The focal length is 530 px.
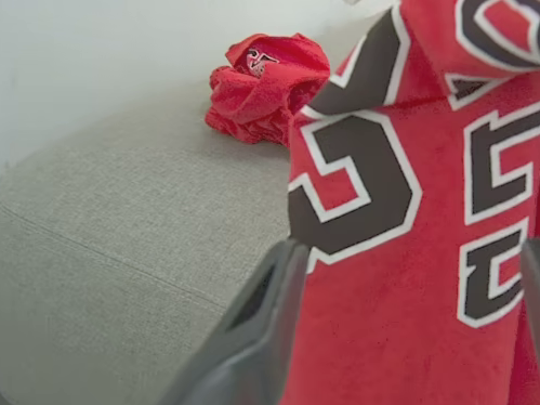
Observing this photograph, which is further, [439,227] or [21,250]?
[21,250]

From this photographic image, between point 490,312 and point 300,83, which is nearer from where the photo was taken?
point 490,312

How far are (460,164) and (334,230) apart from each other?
43 mm

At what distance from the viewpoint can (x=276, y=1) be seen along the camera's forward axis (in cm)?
100.4

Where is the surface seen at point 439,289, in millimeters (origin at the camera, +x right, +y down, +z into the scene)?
(49, 26, 148)

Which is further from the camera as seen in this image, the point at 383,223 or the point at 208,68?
the point at 208,68

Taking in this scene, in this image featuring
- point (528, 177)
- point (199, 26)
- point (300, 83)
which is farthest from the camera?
point (199, 26)

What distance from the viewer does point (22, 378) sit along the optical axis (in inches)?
21.24

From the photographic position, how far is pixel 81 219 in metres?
0.47

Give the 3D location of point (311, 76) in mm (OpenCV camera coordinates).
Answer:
(38, -113, 481)

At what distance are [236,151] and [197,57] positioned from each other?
417mm

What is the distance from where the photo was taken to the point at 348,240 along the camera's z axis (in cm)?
15.9

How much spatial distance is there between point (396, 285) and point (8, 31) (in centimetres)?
60.0

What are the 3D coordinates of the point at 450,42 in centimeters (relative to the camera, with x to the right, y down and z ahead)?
(4.4, -4.0, 12.4)

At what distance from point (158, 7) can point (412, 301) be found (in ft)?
2.38

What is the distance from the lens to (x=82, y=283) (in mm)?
451

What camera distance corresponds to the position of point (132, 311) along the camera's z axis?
42.8 cm

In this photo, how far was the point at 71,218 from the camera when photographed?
0.48 m

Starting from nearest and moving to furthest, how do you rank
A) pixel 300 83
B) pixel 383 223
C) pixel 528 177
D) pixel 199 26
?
pixel 528 177 < pixel 383 223 < pixel 300 83 < pixel 199 26

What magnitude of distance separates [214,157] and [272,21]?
593mm

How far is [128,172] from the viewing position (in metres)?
0.50

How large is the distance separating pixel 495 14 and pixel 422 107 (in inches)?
1.37

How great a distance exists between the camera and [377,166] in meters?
0.15
